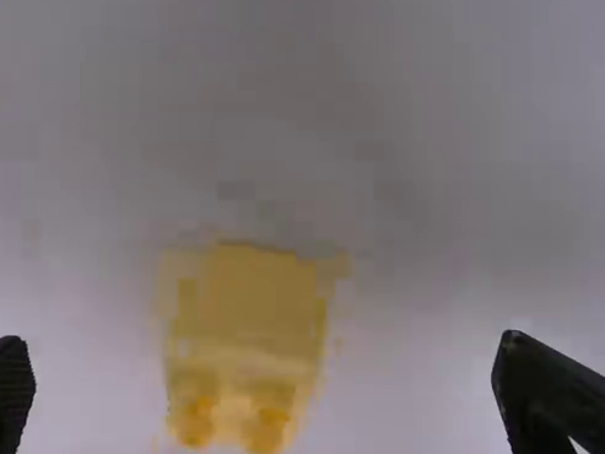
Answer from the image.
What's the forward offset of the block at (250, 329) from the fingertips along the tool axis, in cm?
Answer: 1.3 cm
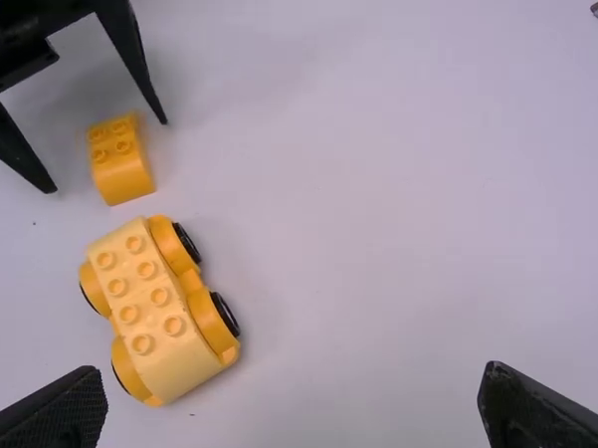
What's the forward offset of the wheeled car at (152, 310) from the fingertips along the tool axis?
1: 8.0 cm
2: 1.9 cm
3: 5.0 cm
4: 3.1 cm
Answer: 1
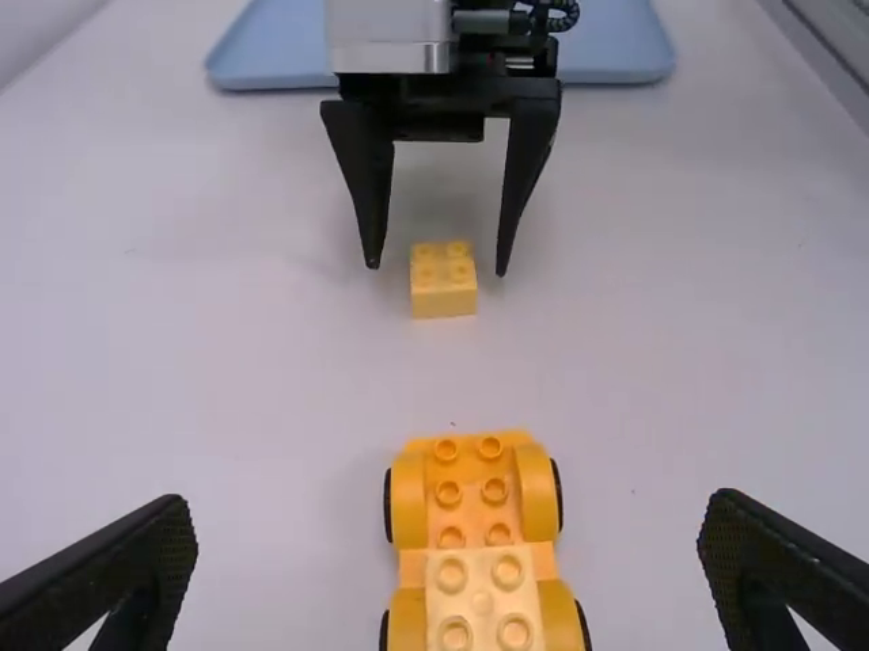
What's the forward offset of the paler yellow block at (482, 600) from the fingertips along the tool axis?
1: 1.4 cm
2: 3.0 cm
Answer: 2
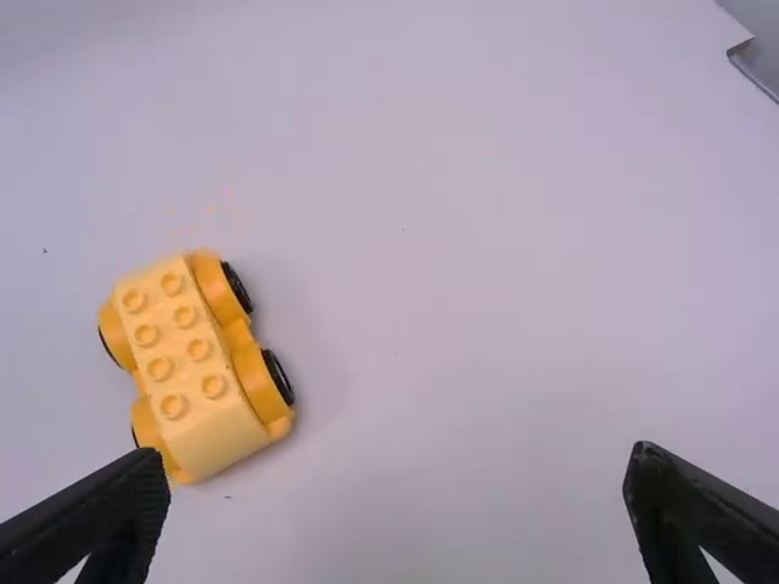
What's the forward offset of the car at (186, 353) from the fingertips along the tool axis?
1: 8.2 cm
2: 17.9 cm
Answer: 1
